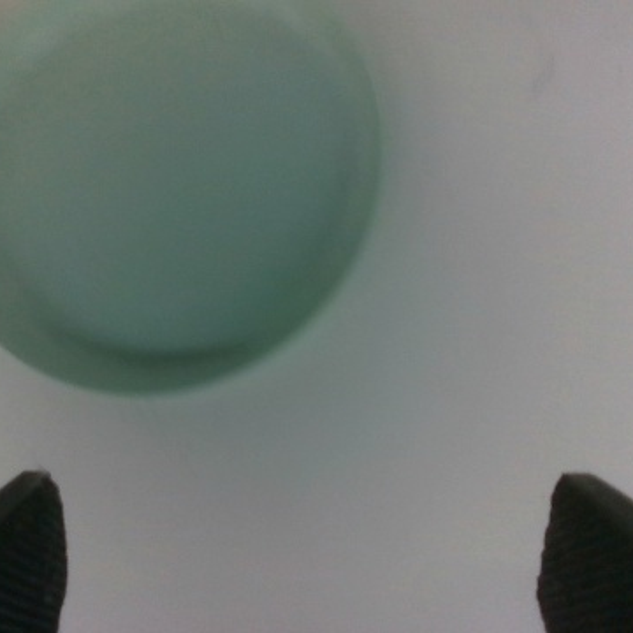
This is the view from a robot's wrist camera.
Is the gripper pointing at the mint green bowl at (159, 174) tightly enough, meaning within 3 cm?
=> nope
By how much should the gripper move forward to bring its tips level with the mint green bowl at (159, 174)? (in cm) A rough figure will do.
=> 23 cm
